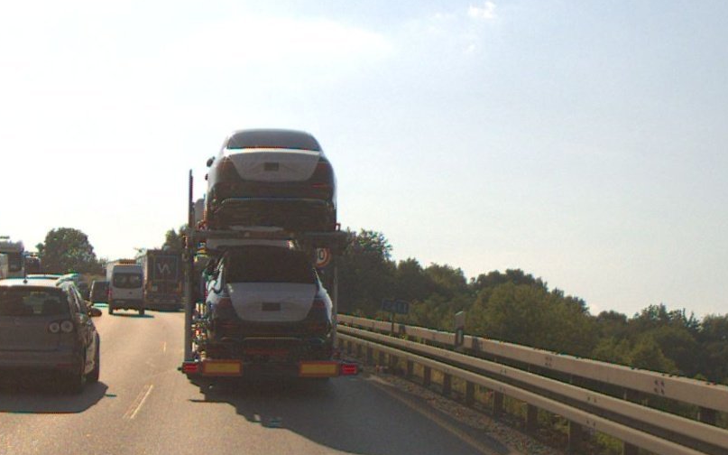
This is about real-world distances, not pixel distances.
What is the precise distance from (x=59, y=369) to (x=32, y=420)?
124 inches

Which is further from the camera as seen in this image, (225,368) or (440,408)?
(225,368)

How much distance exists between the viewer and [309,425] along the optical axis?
16.6 meters

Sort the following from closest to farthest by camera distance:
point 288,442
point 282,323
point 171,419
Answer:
point 288,442 → point 171,419 → point 282,323

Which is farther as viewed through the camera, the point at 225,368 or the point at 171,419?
the point at 225,368

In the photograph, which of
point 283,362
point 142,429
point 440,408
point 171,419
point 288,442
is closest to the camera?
point 288,442

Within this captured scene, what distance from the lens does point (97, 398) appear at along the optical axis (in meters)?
19.5

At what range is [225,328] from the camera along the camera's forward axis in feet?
66.3

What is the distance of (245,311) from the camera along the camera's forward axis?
66.2 ft

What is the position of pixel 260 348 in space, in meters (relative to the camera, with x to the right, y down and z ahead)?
(-1.55, 1.74, 21.75)

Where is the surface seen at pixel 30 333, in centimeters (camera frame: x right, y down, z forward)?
(-449, 136, 1938)

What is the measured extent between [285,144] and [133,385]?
15.4 ft

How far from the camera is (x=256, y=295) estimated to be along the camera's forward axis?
20.2 m

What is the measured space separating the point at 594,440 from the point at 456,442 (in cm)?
152

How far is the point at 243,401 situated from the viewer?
2006 centimetres

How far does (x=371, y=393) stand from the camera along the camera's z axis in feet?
71.1

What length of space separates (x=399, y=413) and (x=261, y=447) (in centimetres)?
460

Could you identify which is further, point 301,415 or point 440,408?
point 440,408

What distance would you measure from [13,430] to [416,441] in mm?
4247

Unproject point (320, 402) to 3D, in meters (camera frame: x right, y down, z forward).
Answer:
(-0.60, 2.31, 20.16)

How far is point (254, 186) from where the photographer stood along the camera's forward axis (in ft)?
66.1

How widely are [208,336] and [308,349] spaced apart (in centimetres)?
158

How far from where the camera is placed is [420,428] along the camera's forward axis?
1631 centimetres
